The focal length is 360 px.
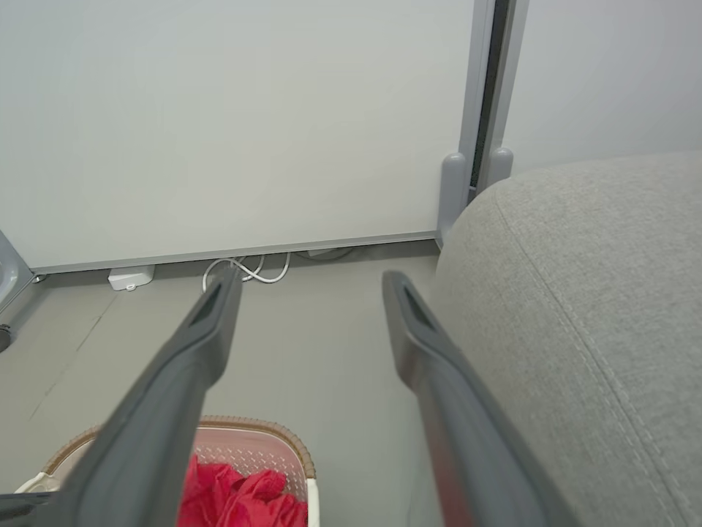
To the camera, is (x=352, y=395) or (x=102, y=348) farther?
(x=102, y=348)

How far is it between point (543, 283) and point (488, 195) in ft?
0.464

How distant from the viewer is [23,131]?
55.7 centimetres

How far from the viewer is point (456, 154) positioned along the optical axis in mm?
651

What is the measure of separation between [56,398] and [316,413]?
470 millimetres

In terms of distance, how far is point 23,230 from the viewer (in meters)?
0.683

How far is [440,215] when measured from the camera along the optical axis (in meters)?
0.731

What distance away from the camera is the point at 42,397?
0.575 meters

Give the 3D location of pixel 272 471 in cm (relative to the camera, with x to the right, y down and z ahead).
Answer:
(-9.1, 23.9, 40.2)

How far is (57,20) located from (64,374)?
0.599m

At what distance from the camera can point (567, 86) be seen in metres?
0.588

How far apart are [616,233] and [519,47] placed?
1.388ft

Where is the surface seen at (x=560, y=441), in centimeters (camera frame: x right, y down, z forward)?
(11.3, 9.6, 20.0)

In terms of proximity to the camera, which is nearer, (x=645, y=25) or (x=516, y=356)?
(x=516, y=356)

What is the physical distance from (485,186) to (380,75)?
285 millimetres

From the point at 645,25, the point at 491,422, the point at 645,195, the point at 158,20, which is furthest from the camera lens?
the point at 645,25

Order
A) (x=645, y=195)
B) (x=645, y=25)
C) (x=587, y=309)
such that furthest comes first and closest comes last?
(x=645, y=25)
(x=645, y=195)
(x=587, y=309)

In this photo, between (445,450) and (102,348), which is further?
(102,348)

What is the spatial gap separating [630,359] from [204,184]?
25.74 inches

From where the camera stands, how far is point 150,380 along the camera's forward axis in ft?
0.218

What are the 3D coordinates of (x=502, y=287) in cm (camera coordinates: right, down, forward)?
(11.4, 1.8, 28.4)

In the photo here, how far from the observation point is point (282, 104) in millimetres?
571

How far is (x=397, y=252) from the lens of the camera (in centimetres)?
83.7
